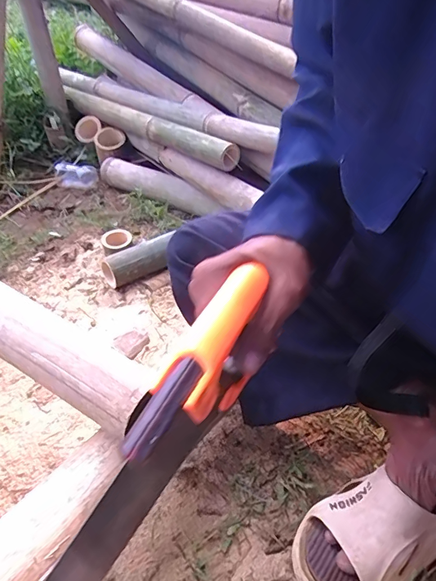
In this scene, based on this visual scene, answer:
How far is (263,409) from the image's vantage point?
51.4 cm

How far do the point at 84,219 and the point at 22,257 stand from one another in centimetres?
16.6

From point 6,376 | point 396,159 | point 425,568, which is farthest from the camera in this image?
point 6,376

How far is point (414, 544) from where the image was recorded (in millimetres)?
436

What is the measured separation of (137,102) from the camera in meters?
1.035

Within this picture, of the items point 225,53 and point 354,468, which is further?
point 225,53

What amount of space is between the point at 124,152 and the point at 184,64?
27.4 centimetres

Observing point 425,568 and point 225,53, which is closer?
point 425,568

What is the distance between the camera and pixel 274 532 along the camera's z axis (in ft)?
1.656

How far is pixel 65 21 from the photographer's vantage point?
1779 millimetres

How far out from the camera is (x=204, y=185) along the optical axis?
0.912 metres

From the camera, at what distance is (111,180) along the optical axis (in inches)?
41.77

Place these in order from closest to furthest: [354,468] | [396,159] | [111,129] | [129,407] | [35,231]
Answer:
[396,159] < [129,407] < [354,468] < [35,231] < [111,129]

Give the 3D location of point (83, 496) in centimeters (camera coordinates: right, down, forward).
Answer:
(-11.9, 18.1, 37.5)

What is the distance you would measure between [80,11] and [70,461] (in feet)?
6.200

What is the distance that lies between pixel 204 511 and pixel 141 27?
1181mm

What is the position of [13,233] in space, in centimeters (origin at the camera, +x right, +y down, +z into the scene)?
(-45.3, -12.6, 94.2)

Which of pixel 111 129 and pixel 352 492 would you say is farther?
pixel 111 129

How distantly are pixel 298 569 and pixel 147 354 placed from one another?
0.362 m

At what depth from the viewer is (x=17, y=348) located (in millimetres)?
426

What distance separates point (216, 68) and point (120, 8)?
319mm

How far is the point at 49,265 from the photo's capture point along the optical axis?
0.871 m

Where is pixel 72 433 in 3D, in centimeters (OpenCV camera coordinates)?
(-20.0, 19.7, 58.8)
